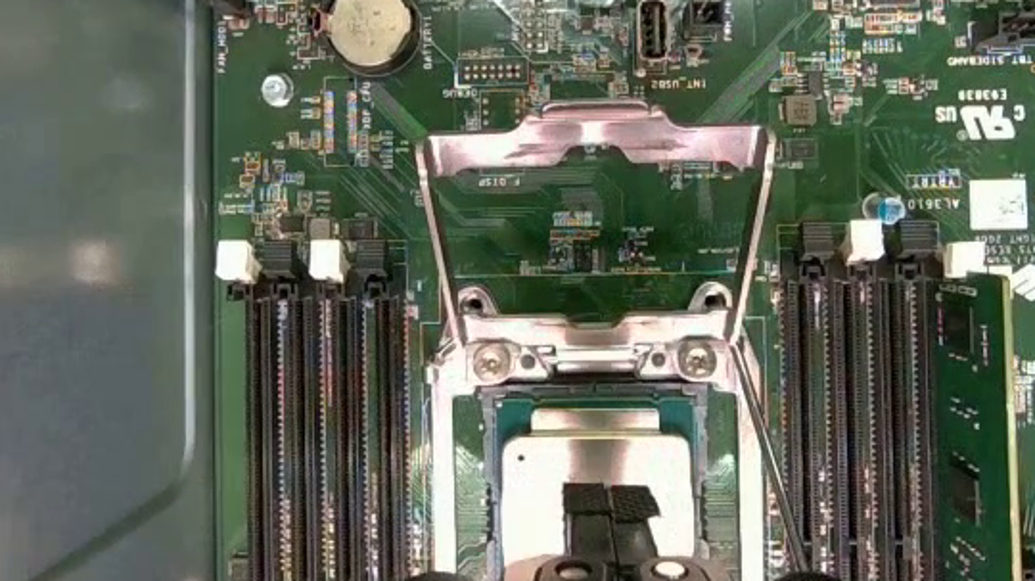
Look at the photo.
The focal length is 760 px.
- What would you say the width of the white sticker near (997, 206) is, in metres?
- Around 0.013 m, I'd say.
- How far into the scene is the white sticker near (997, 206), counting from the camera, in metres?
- Its depth is about 0.174 m.
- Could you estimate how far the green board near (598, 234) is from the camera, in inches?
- It's about 7.0 in away.
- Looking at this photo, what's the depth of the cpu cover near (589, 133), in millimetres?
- Its depth is about 170 mm.
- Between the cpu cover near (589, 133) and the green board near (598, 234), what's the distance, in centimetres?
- They're about 2.4 cm apart.
